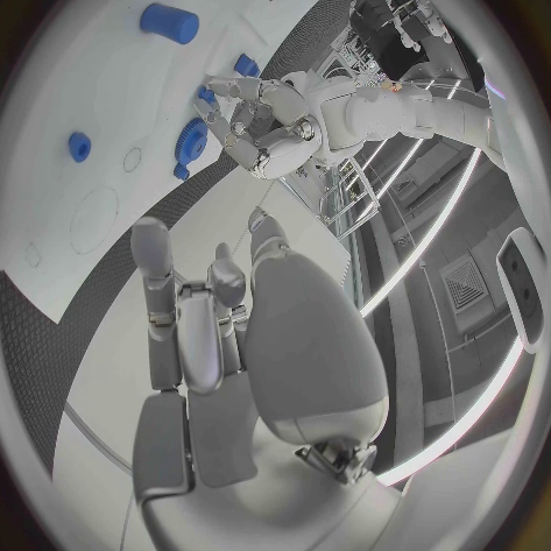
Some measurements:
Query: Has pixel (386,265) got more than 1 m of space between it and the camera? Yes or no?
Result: Yes
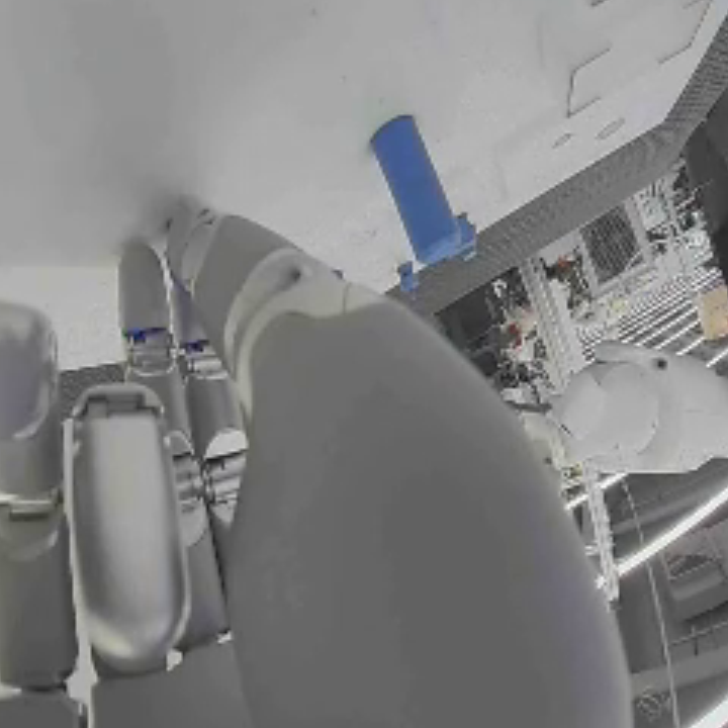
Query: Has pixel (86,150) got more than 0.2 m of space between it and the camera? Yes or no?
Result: No
